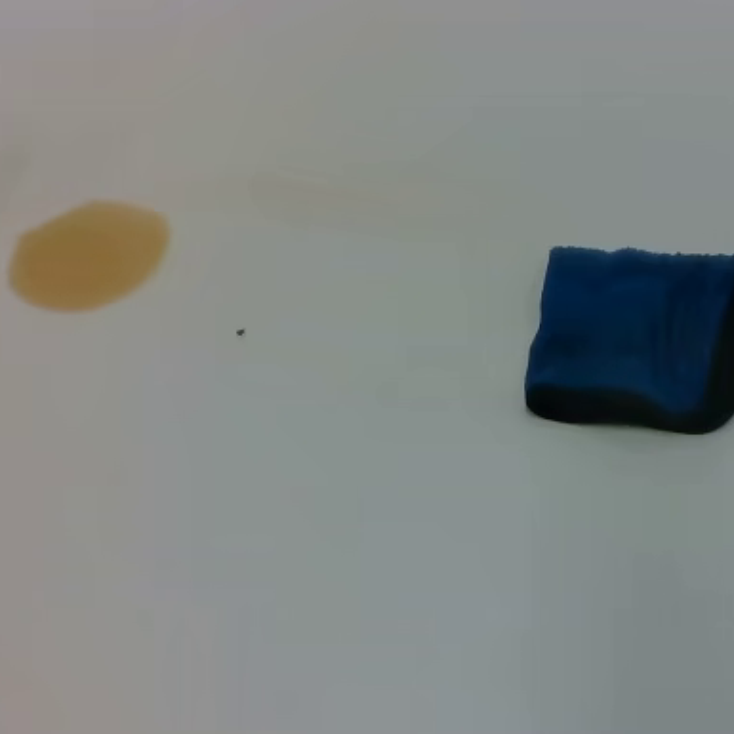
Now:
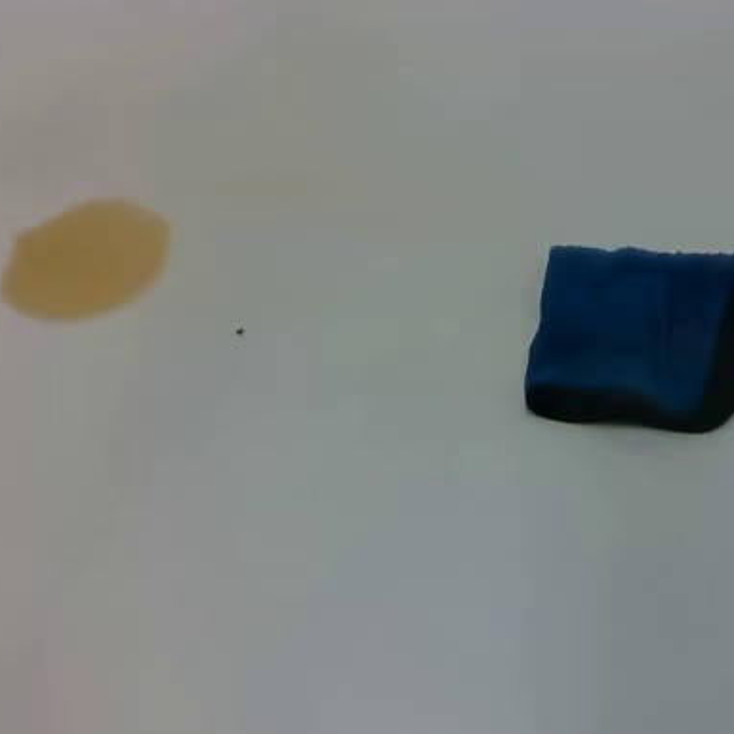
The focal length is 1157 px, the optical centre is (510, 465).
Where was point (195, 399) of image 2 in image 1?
[195, 399]
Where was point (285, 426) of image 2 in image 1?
[285, 426]
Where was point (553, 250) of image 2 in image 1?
[553, 251]
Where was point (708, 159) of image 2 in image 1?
[707, 160]
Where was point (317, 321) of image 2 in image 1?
[317, 321]
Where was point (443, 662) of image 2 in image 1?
[443, 663]
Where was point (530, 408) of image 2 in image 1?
[530, 409]
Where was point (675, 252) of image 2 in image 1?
[675, 253]
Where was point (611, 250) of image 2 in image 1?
[611, 251]
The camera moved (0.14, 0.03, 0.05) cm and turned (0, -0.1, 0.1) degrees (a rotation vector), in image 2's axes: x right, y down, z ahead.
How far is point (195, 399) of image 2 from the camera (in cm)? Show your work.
In image 1: (195, 399)
Lens distortion: small
Corrected for the turn = (195, 399) rotated by (0, 0.1, -0.1) degrees = (197, 400)
Disparity in x = 197 − 195 = 2 px, too small to triangulate
Depth ≈ 56.7 cm
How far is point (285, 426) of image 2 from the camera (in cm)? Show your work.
In image 1: (285, 426)
Lens distortion: small
Corrected for the turn = (285, 426) rotated by (0, 0.1, -0.1) degrees = (287, 426)
Disparity in x = 287 − 285 = 2 px, too small to triangulate
Depth ≈ 56.0 cm
